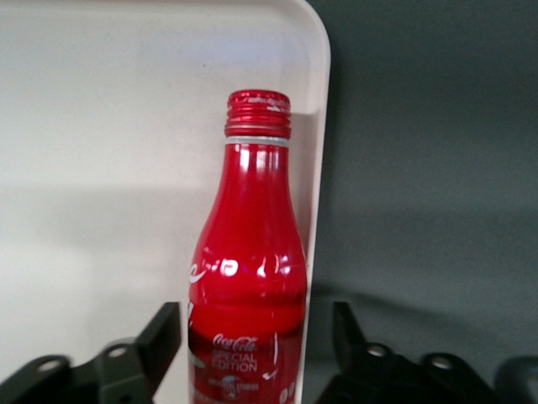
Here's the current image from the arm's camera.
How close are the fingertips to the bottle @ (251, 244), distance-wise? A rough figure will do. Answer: Around 4 cm.
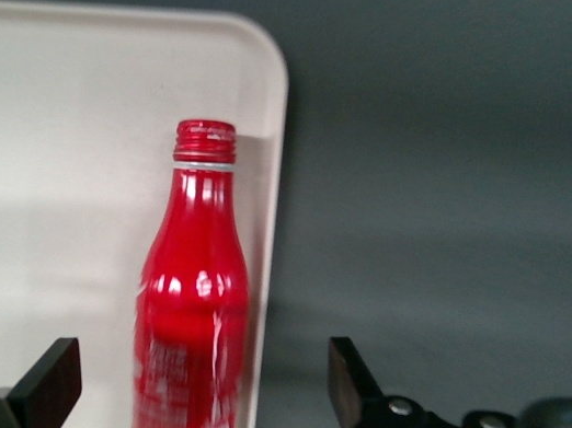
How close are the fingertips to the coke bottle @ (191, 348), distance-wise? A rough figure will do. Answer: Around 5 cm.
